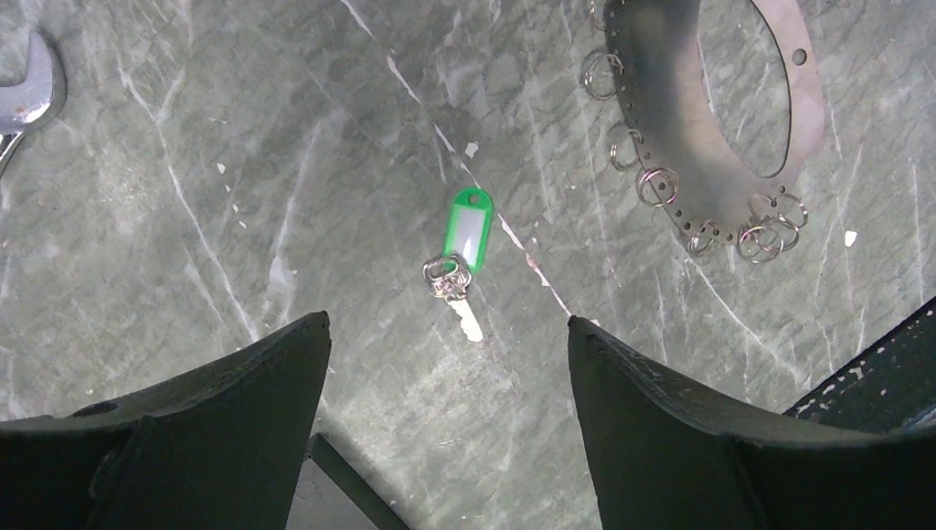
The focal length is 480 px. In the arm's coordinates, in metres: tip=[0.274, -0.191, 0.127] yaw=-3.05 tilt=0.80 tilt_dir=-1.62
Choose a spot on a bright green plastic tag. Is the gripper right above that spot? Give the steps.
Bright green plastic tag: pixel (472, 207)
Where the gripper would land: (426, 278)
Gap right in the picture: about 0.025 m
Gap up in the picture: about 0.040 m
Picture right, in the arm's axes = (cos(yaw), sin(yaw)) = (cos(-3.05), sin(-3.05)) = (-0.996, -0.091)
Picture up, in the arm's axes = (-sin(yaw), cos(yaw)) = (0.091, -0.996)
Move = gap right * picture right + gap up * picture up = 0.025 * (-0.996, -0.091) + 0.040 * (0.091, -0.996) = (-0.021, -0.042) m
Target = tip + move = (0.274, -0.191) + (-0.021, -0.042) = (0.253, -0.233) m
Length of the move = sqrt((-0.021)^2 + (-0.042)^2) = 0.047 m
Lined up (within 0.02 m)? 0.047 >= 0.02, so no
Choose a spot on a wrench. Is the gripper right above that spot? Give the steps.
Wrench: pixel (30, 99)
Where the gripper would land: (426, 278)
Gap right in the picture: about -0.182 m
Gap up in the picture: about 0.085 m
Picture right, in the arm's axes = (cos(yaw), sin(yaw)) = (cos(-3.05), sin(-3.05)) = (-0.996, -0.091)
Picture up, in the arm's axes = (-sin(yaw), cos(yaw)) = (0.091, -0.996)
Move = gap right * picture right + gap up * picture up = -0.182 * (-0.996, -0.091) + 0.085 * (0.091, -0.996) = (0.189, -0.068) m
Target = tip + move = (0.274, -0.191) + (0.189, -0.068) = (0.463, -0.259) m
Length of the move = sqrt(0.189^2 + (-0.068)^2) = 0.201 m
Lined up (within 0.02 m)? 0.201 >= 0.02, so no
